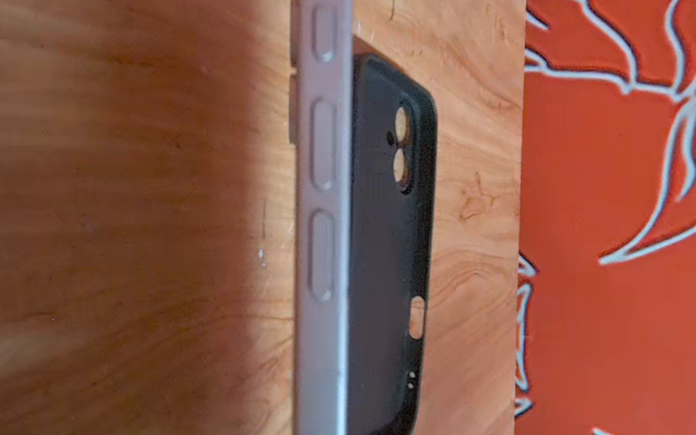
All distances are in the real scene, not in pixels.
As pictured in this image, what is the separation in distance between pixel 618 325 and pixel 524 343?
9.1cm

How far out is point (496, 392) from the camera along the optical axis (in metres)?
0.421

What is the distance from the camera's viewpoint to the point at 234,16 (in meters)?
0.140

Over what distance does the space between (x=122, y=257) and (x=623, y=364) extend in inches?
21.23

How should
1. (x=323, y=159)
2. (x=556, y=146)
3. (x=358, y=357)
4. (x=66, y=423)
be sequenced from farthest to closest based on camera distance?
(x=556, y=146)
(x=358, y=357)
(x=66, y=423)
(x=323, y=159)

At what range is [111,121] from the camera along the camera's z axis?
10.6 cm

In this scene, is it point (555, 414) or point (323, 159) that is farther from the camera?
point (555, 414)

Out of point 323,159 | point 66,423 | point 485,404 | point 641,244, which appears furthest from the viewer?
point 641,244

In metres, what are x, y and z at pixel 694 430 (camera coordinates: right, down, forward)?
(0.320, 0.188, 0.494)

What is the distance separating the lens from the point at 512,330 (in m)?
0.466

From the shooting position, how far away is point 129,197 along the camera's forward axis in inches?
4.32

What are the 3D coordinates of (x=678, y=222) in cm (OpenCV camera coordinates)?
(30.3, 0.6, 50.1)

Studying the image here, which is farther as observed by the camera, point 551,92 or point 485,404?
point 551,92

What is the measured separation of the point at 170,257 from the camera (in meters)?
0.119

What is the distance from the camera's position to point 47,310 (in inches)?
3.65

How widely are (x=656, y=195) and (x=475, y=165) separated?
25.3 centimetres

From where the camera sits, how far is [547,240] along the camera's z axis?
1.817 feet

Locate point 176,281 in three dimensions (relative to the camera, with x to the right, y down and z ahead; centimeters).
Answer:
(-4.2, 1.5, 12.1)

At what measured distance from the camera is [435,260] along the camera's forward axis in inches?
11.34

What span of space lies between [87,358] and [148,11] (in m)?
0.073

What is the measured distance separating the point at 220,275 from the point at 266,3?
77 mm

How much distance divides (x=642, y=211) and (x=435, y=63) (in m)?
0.336
